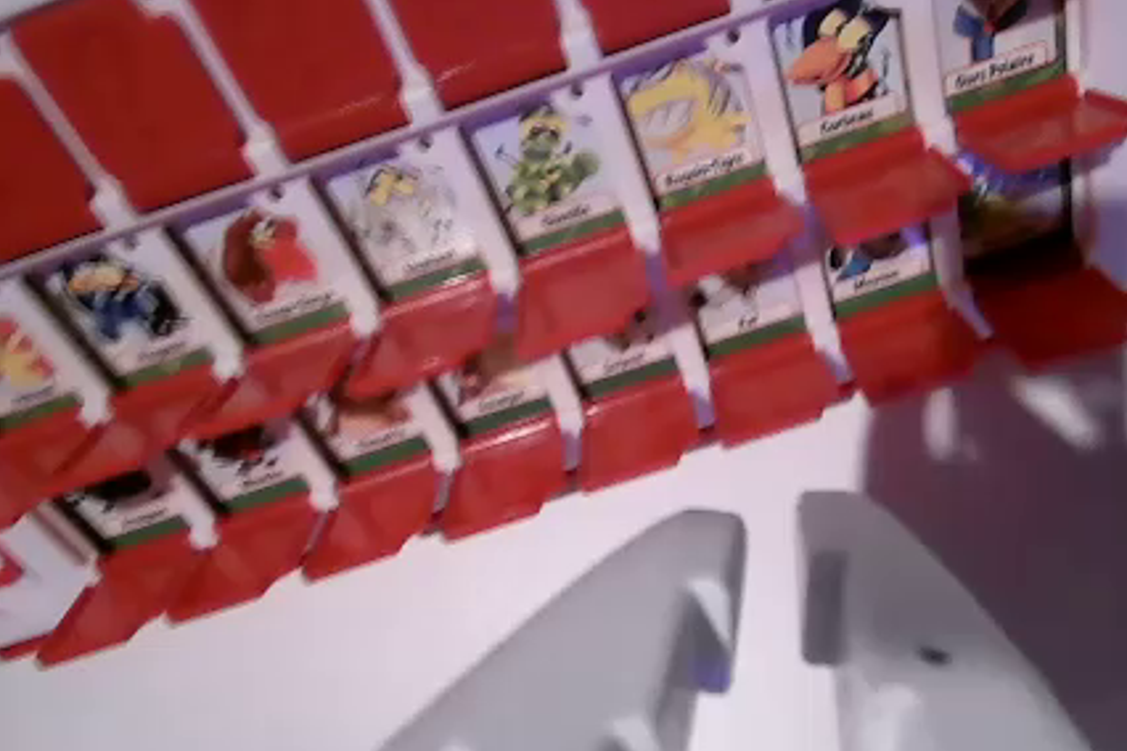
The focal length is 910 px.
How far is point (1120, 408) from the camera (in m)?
0.23
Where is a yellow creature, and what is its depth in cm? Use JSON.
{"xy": [683, 109], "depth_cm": 18.7}
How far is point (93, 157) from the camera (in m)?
0.17
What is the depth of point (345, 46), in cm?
16.5
